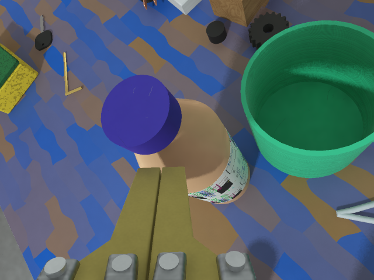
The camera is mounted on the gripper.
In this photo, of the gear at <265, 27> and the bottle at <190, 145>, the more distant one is the gear.
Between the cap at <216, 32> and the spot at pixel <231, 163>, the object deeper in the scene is the cap at <216, 32>.
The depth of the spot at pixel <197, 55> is 29.2 cm.
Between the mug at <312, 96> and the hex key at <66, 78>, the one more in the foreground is the mug.
